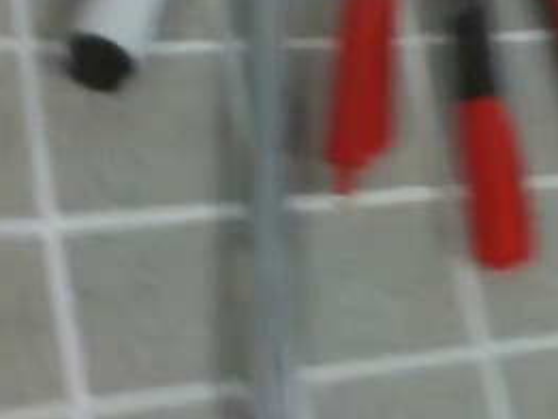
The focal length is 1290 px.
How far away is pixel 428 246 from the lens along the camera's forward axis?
30.4 cm

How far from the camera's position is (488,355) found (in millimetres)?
299

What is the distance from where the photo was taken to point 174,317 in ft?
0.913

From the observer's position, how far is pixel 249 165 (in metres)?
0.295

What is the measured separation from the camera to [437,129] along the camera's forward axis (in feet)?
1.034

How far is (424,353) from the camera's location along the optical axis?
0.294 m

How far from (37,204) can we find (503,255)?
107mm

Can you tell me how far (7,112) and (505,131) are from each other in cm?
11.6

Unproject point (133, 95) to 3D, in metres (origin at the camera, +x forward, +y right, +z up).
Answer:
(0.292, -0.032, 0.026)

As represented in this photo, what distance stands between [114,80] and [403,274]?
0.079 m

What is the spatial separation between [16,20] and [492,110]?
0.112 m

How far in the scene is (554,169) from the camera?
0.321 meters

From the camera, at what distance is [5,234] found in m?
0.272

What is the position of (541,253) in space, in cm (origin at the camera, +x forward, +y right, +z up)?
(31.2, 6.4, -1.1)

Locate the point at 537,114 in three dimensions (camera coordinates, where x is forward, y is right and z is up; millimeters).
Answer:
(325, 65, 24)

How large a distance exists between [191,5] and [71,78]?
0.116 ft

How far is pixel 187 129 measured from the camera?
293 mm

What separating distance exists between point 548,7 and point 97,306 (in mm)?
144
